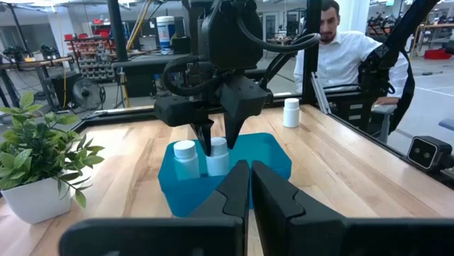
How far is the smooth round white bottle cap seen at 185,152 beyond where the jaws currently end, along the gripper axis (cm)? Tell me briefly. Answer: Estimated 24.5 centimetres.
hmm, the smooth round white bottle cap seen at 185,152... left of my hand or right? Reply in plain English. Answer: Left for the smooth round white bottle cap seen at 185,152.
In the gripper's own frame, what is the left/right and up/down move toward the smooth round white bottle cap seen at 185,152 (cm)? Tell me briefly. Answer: You'd move 8.2 centimetres to the left and 10.8 centimetres down.
